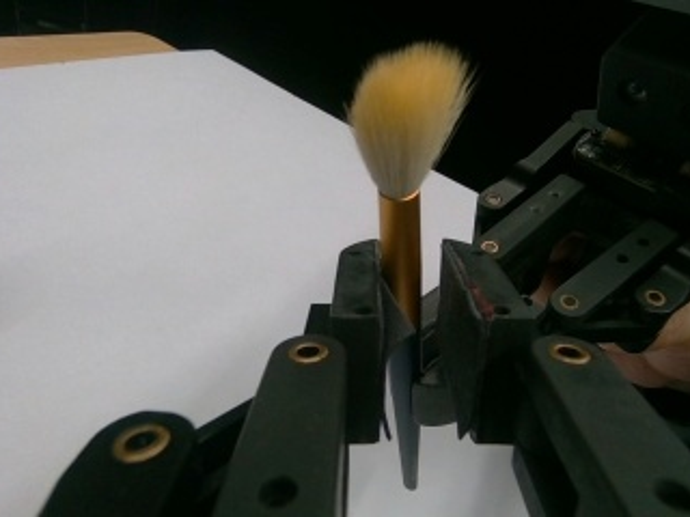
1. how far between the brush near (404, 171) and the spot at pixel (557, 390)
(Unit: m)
It comes to 0.044 meters.
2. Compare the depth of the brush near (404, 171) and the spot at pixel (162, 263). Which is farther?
My answer is the spot at pixel (162, 263).
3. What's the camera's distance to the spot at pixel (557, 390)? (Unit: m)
Close to 0.061 meters.
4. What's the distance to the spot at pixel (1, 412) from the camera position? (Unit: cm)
The camera is 18.6 centimeters from the spot at pixel (1, 412).
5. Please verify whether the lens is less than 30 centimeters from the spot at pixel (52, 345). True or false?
true
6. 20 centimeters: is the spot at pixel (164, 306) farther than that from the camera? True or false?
true
